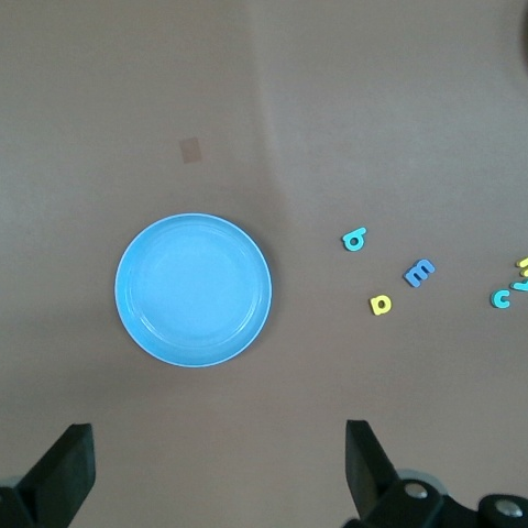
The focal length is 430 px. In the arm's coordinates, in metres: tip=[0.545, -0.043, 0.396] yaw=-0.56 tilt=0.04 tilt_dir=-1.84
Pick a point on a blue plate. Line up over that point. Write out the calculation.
Blue plate: pixel (193, 277)
Spot straight below the gripper: (237, 277)
Offset right in the image: about -0.058 m
Offset up in the image: about 0.002 m
Image right, in the arm's axes = (cos(yaw), sin(yaw)) = (cos(-0.56), sin(-0.56)) = (0.847, -0.531)
Image up, in the arm's axes = (-sin(yaw), cos(yaw)) = (0.531, 0.847)
Move = offset right * image right + offset up * image up = -0.058 * (0.847, -0.531) + 0.002 * (0.531, 0.847) = (-0.048, 0.032) m
New position = tip + move = (0.545, -0.043) + (-0.048, 0.032) = (0.497, -0.011) m
Distance to move = sqrt((-0.048)^2 + 0.032^2) = 0.058 m
Lined up before moving (within 0.02 m)? 0.058 >= 0.02, so no
